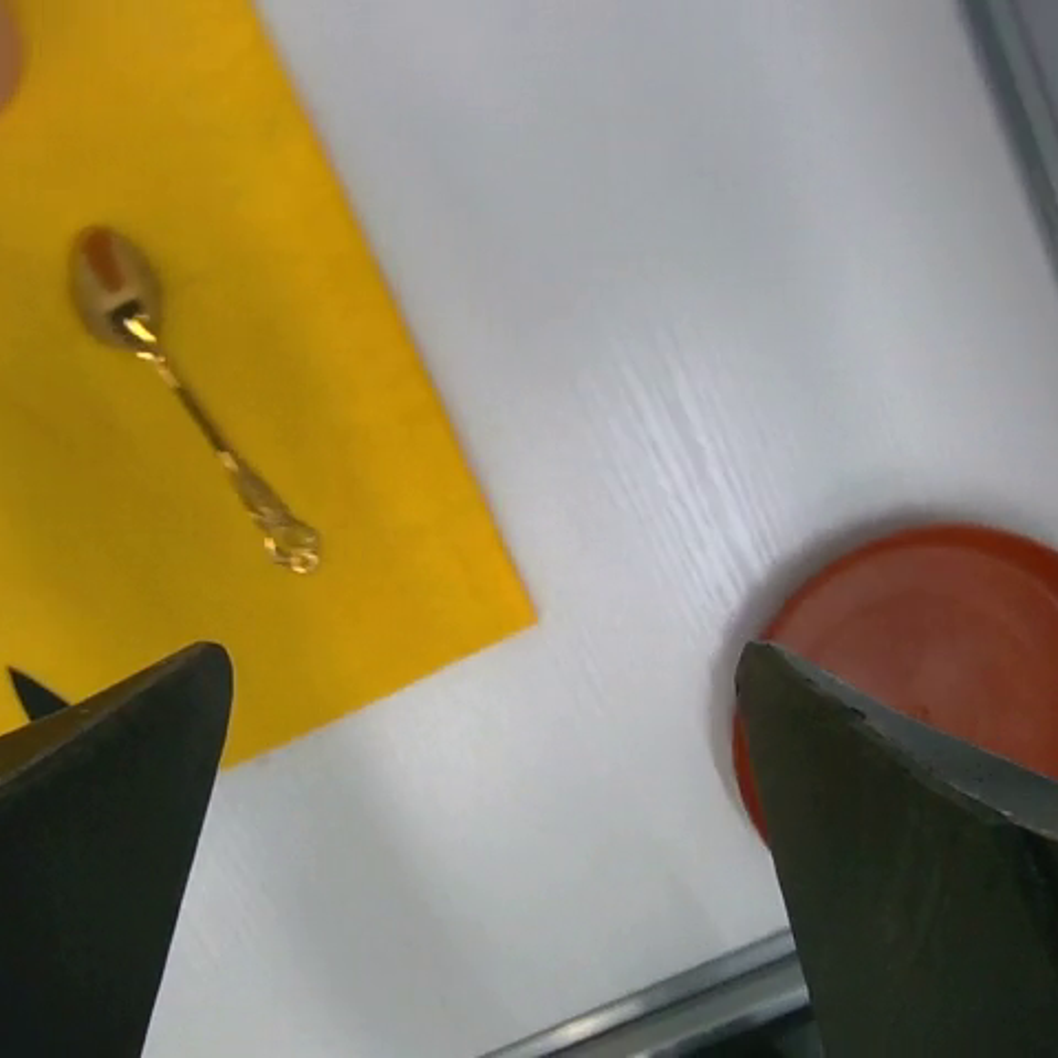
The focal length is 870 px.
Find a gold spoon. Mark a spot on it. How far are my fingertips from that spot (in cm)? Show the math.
Where the fingertips would meet: at (480, 654), depth ≈ 14.9 cm
Gold spoon: at (117, 298), depth ≈ 34.3 cm
Ahead = object depth - fingertip depth = 34.3 - 14.9 = 19.4 cm
Right of the fingertips ≈ -15.0 cm
Down from the fingertips ≈ -11.5 cm
Distance = √(ahead² + right² + down²) = √(19.4² + (-15.0)² + (-11.5)²) = 27.1 cm
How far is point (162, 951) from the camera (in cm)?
11.9
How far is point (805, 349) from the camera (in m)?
0.350
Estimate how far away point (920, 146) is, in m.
0.338
